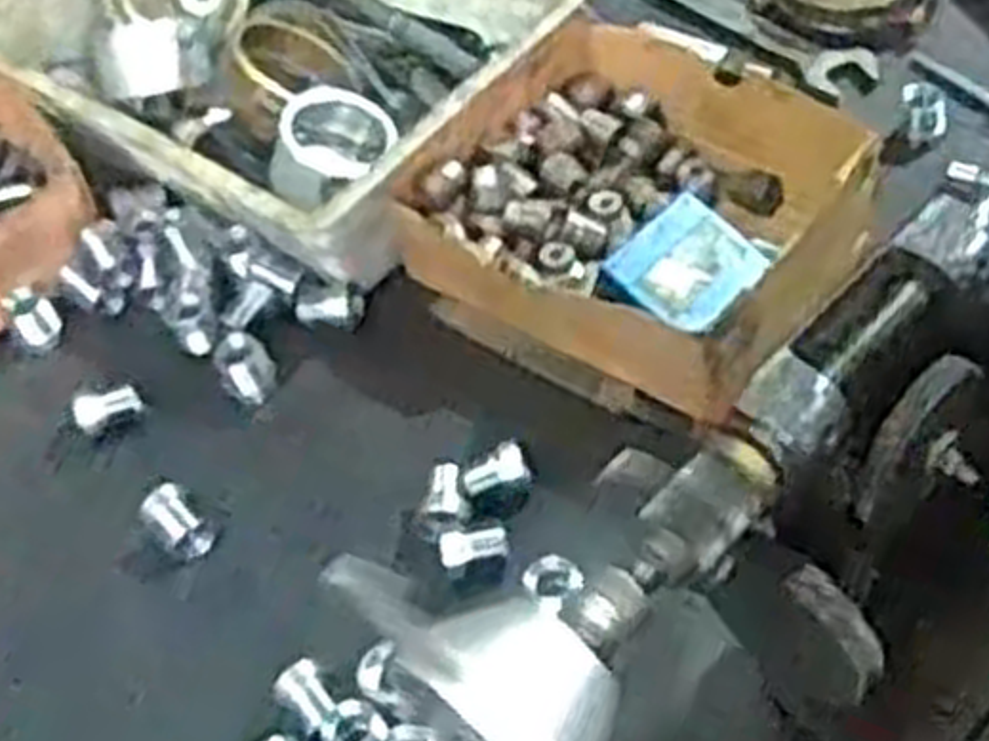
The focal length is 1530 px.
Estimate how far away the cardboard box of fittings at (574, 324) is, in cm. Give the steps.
Opposite edges: (451, 117), (827, 301)
True size ≈ 17.0 cm
Apparent size = √((827 - 451)² + (301 - 117)²) = 419 px
Depth = focal length × true size / apparent size = 1530 × 17.0 / 419 = 62.1 cm
